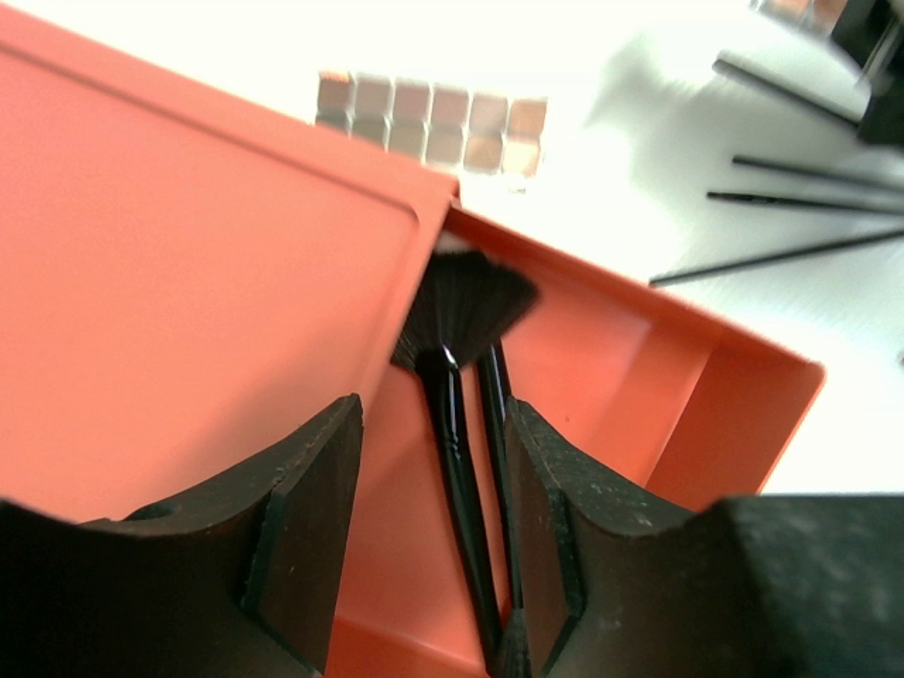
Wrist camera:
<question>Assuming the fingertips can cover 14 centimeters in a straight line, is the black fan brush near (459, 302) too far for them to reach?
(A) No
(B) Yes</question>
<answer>A</answer>
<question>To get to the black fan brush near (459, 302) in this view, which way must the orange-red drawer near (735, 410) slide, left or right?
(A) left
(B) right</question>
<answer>A</answer>
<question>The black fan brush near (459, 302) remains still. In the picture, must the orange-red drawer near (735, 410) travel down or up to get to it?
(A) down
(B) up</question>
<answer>B</answer>
